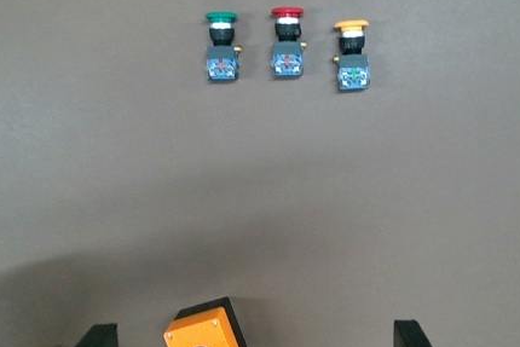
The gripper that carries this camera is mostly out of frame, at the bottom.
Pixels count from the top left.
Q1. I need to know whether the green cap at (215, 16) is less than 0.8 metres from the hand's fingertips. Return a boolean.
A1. true

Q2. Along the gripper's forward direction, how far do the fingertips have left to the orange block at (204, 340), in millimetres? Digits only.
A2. 369

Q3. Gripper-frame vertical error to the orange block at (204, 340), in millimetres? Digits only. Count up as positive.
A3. -197

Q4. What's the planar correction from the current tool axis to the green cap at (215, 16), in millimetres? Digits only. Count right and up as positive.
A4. [-67, 180]

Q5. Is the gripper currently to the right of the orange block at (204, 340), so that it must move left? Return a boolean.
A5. true

